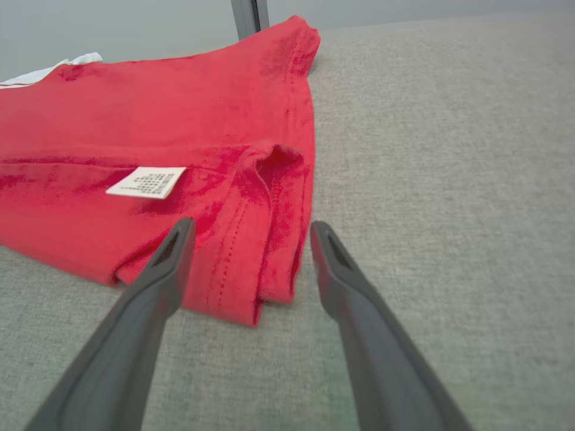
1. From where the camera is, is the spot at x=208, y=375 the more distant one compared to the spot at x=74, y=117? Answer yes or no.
no
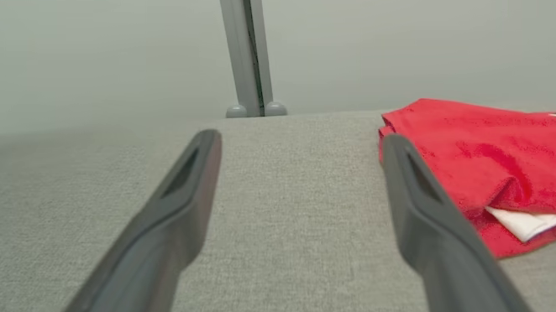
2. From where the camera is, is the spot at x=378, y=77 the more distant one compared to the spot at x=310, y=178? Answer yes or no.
yes
